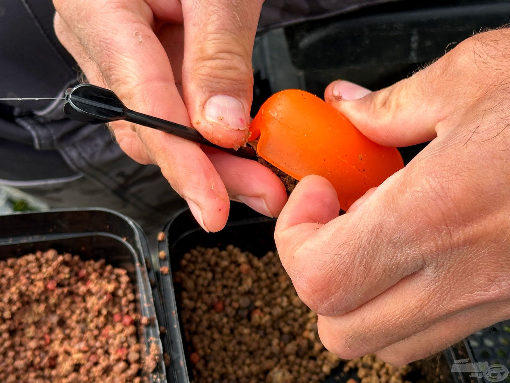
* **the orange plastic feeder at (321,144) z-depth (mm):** 199
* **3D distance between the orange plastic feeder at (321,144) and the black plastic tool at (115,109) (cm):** 7.1
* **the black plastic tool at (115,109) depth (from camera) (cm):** 17.2
